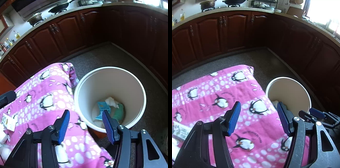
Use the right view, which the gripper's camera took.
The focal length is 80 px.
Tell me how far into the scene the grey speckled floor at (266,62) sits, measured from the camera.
The distance between the lens and the grey speckled floor at (266,62) is 124.8 centimeters.
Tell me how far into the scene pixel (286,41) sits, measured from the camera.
The distance between the lens and pixel (286,41) is 100.9 centimeters.
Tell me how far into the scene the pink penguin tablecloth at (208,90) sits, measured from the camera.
The distance between the lens and the pink penguin tablecloth at (208,90) is 24.5 centimeters.
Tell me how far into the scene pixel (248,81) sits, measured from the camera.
The distance between the lens and pixel (248,81) is 28.5 centimeters.
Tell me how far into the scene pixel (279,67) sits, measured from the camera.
The distance between the lens and pixel (279,67) is 121.0 centimeters.
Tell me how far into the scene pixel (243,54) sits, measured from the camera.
The distance between the lens and pixel (243,54) is 132.1 centimeters.
